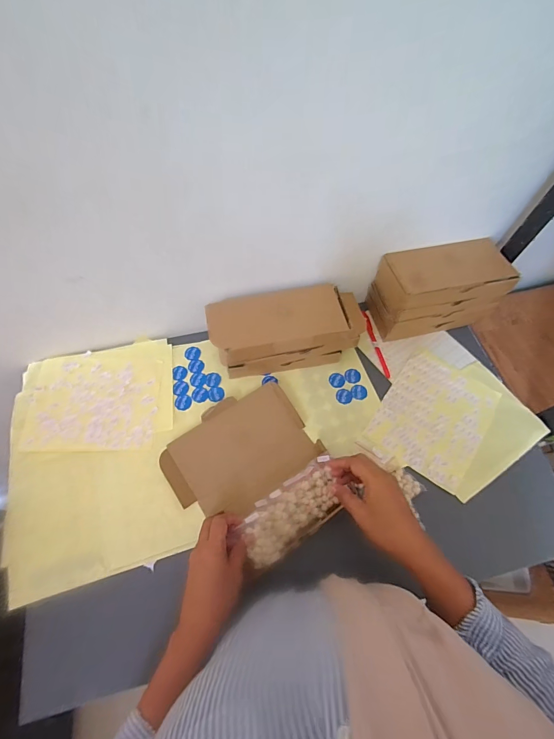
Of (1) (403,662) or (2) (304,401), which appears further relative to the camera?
(2) (304,401)

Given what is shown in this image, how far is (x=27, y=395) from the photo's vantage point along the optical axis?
1.849 ft

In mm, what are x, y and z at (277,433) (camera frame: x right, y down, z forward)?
(0, 102, 550)

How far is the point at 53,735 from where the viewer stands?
868mm

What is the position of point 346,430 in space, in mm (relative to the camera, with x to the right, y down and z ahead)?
(116, 101, 574)

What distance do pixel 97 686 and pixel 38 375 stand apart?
1.470ft

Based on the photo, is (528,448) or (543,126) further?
(528,448)

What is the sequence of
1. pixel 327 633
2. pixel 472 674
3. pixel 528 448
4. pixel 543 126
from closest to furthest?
pixel 472 674 < pixel 327 633 < pixel 543 126 < pixel 528 448

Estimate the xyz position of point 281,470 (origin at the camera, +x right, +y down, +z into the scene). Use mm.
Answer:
(6, 157, 535)

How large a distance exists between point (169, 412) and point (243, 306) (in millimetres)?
209

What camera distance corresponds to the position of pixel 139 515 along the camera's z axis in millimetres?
496

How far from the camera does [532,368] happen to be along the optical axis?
2.177 ft

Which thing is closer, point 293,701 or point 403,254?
point 293,701

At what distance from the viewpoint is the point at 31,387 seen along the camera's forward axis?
0.568 metres

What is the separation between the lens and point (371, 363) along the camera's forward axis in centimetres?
61.7

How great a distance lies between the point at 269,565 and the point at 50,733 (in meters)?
0.959

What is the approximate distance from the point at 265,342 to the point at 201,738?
42.3 cm

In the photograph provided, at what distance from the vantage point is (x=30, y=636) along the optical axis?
0.423 metres

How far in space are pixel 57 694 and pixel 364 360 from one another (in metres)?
0.620

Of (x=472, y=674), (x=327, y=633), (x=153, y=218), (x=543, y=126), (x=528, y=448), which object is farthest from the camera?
(x=153, y=218)

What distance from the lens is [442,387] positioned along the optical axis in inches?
23.44

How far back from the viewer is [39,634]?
425mm

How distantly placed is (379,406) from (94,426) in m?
0.464
